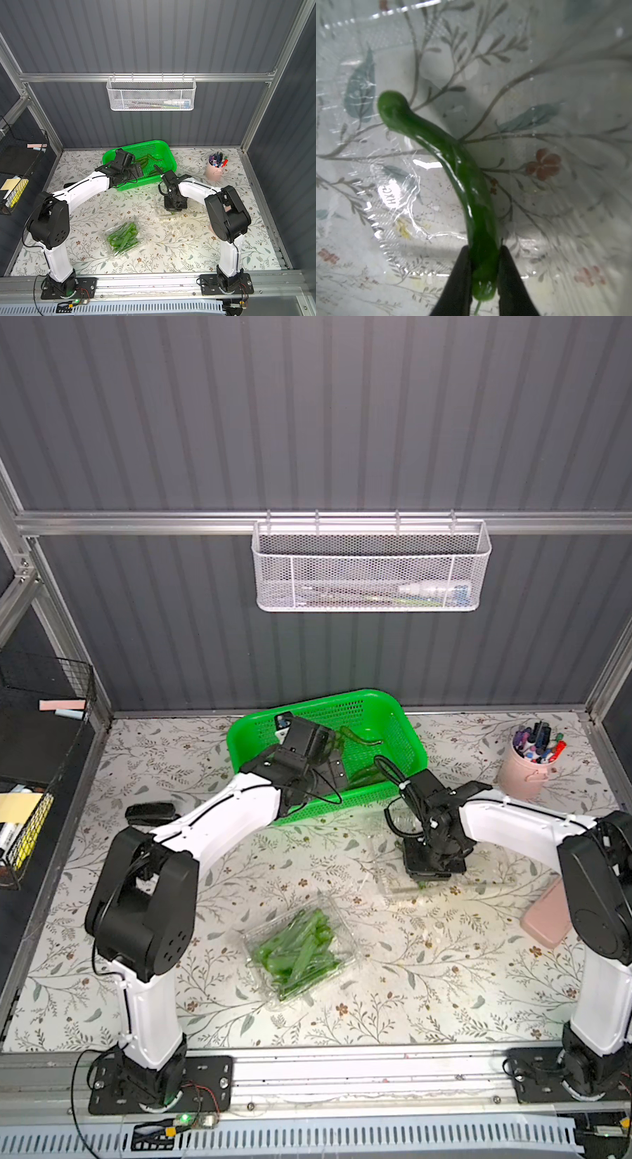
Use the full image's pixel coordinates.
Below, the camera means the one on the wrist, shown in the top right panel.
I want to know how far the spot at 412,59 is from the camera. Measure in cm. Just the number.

7.6

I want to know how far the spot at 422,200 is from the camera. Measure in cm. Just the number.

10.4

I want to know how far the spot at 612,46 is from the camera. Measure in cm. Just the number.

6.1

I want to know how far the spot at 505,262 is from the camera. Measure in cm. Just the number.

8.1

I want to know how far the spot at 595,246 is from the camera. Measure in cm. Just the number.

9.5

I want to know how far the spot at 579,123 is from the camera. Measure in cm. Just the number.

7.3

